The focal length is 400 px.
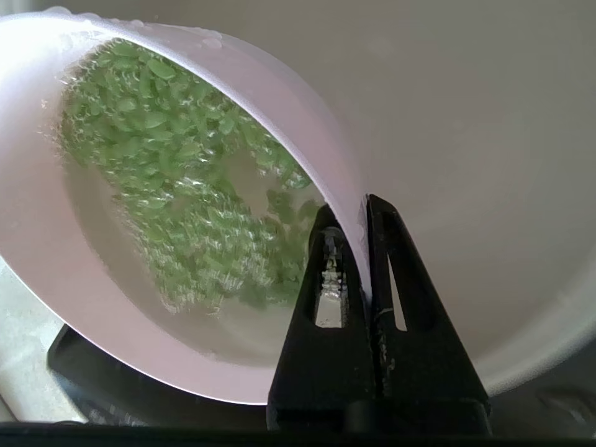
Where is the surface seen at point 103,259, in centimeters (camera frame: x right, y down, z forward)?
(-9.1, 1.7, 19.2)

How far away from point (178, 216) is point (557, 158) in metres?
0.239

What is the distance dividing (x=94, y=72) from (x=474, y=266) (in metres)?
0.268

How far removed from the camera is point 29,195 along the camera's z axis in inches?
6.65

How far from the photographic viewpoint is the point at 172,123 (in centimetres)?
15.3

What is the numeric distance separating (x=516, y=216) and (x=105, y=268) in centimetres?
26.0

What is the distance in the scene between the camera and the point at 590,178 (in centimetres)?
25.7

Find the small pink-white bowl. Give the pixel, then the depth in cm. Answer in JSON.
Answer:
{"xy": [3, 205], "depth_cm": 16.3}

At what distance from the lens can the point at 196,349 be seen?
0.632ft

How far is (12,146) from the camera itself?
0.156m

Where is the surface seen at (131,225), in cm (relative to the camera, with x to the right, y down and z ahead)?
(-7.5, 0.1, 18.5)

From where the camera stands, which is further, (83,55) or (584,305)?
(584,305)

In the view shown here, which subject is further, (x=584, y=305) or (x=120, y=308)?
(x=584, y=305)

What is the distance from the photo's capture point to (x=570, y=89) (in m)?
0.236

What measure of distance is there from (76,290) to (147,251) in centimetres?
3.5

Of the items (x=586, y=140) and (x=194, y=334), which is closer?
(x=194, y=334)

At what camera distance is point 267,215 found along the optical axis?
0.542 feet

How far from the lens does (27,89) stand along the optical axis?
5.70 inches
